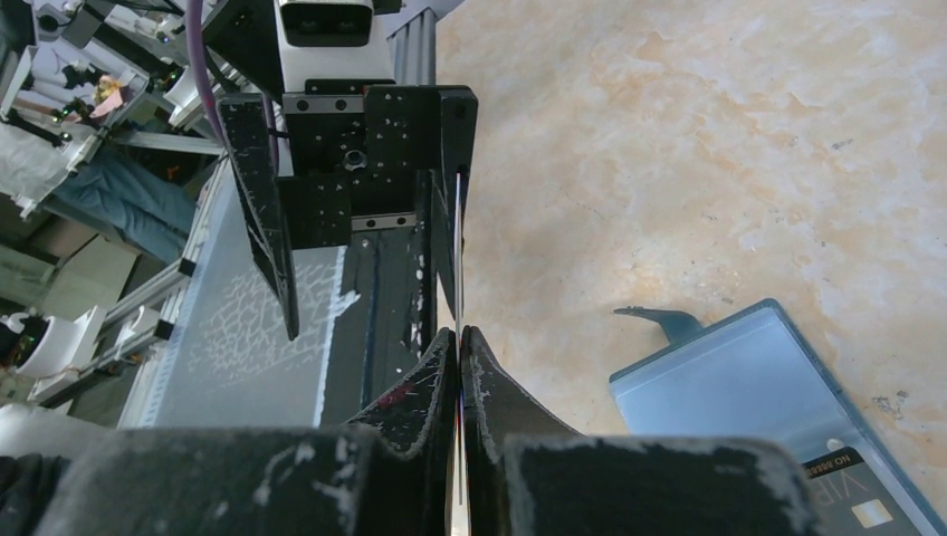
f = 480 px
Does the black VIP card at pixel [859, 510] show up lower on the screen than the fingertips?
yes
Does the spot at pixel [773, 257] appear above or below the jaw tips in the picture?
above
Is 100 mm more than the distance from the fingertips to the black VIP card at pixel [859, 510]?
no
